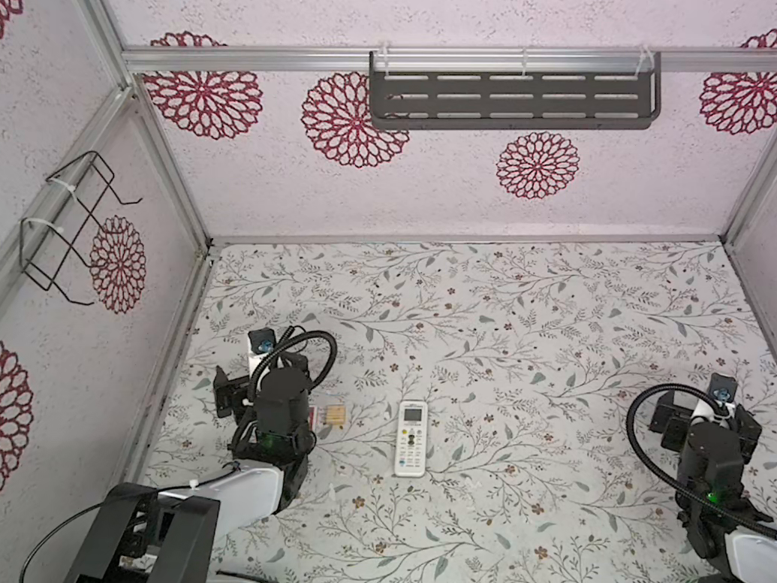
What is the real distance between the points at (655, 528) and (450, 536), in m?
0.309
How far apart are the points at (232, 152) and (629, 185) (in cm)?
81.9
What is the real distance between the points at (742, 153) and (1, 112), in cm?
123.6
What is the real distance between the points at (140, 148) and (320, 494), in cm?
71.6
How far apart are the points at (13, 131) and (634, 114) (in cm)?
92.1
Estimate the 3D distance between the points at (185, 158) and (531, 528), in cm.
93.5
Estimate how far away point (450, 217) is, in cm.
125.4
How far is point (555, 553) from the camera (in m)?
0.823
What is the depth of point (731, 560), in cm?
62.6
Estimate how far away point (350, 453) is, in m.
0.919
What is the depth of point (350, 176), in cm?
115.4
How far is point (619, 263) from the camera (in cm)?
120.1
